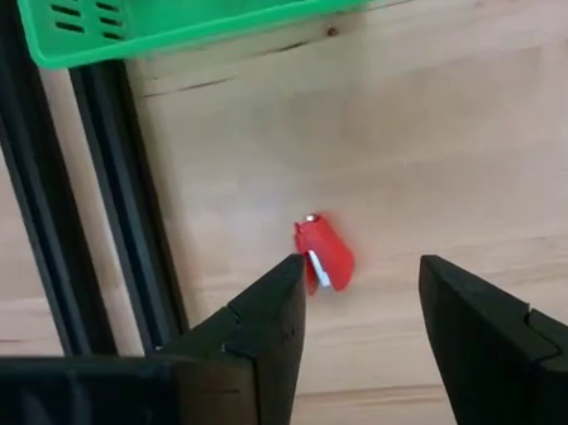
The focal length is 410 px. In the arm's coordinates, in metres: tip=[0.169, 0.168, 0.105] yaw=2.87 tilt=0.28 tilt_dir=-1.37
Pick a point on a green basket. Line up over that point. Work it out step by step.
Green basket: pixel (196, 8)
Spot straight below the gripper: (370, 225)
Error right in the image ≈ -0.089 m
Error up in the image ≈ 0.111 m
Image right, in the arm's axes = (cos(yaw), sin(yaw)) = (cos(2.87), sin(2.87)) = (-0.963, 0.268)
Image up, in the arm's axes = (-sin(yaw), cos(yaw)) = (-0.268, -0.963)
Move = error right · image right + error up · image up = -0.089 · (-0.963, 0.268) + 0.111 · (-0.268, -0.963) = (0.056, -0.131) m
New position = tip + move = (0.169, 0.168) + (0.056, -0.131) = (0.225, 0.037) m
Distance to move = √(0.056² + (-0.131)²) = 0.142 m
Lined up already (within 0.02 m)? 0.142 ≥ 0.02, so no
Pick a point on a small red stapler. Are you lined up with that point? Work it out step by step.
Small red stapler: pixel (324, 252)
Spot straight below the gripper: (370, 225)
Error right in the image ≈ -0.022 m
Error up in the image ≈ -0.012 m
Image right, in the arm's axes = (cos(yaw), sin(yaw)) = (cos(2.87), sin(2.87)) = (-0.963, 0.268)
Image up, in the arm's axes = (-sin(yaw), cos(yaw)) = (-0.268, -0.963)
Move = error right · image right + error up · image up = -0.022 · (-0.963, 0.268) + (-0.012) · (-0.268, -0.963) = (0.024, 0.006) m
New position = tip + move = (0.169, 0.168) + (0.024, 0.006) = (0.193, 0.174) m
Distance to move = √(0.024² + 0.006²) = 0.025 m
Lined up (within 0.02 m)? 0.025 ≥ 0.02, so no
